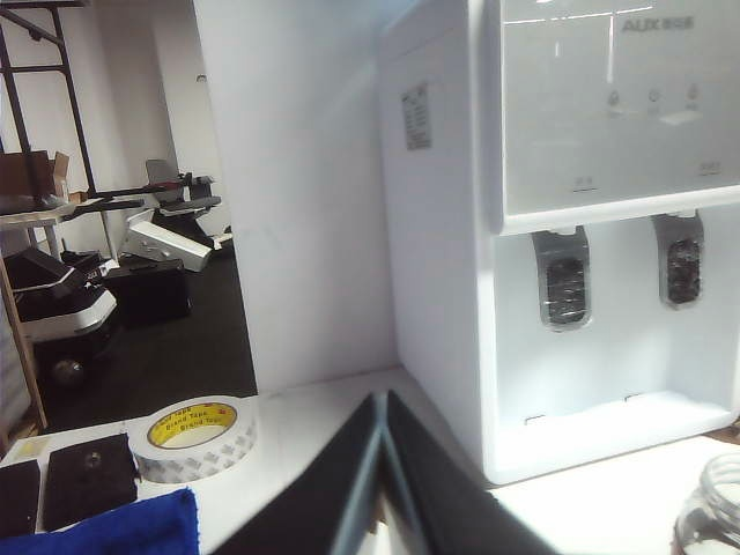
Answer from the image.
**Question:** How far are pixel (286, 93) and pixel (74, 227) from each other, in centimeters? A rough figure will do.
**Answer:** Approximately 344 cm.

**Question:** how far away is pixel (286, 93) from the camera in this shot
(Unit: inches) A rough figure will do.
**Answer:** Approximately 21 in.

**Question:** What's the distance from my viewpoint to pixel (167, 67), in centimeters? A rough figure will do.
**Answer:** Approximately 352 cm.

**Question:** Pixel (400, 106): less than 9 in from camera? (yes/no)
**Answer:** No.

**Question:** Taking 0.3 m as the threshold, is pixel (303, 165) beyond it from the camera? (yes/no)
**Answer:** Yes.

